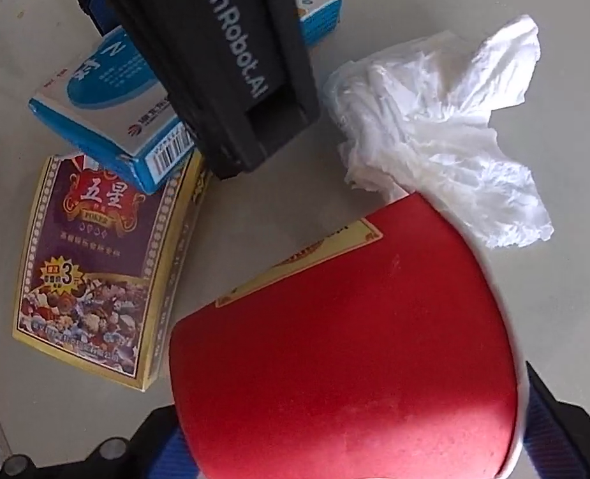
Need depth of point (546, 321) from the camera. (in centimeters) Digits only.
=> 12.4
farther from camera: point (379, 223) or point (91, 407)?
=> point (91, 407)
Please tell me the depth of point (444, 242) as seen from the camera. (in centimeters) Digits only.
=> 9.0
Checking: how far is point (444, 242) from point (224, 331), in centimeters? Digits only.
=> 5.8
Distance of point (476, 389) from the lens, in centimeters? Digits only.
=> 7.5
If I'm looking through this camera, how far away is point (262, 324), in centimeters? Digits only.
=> 9.0
